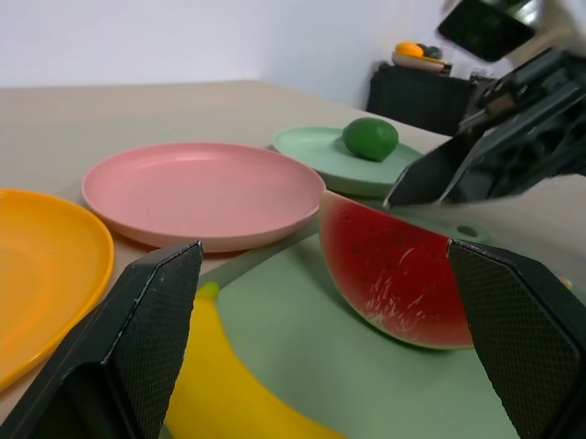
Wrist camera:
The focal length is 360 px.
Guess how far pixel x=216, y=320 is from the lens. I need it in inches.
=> roughly 6.9 inches
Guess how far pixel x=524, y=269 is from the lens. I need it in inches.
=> roughly 2.9 inches
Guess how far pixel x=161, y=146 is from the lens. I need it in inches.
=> roughly 14.9 inches
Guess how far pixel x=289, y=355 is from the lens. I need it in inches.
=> roughly 7.3 inches
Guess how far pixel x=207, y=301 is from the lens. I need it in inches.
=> roughly 7.6 inches
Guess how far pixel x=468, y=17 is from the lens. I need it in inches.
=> roughly 7.3 inches
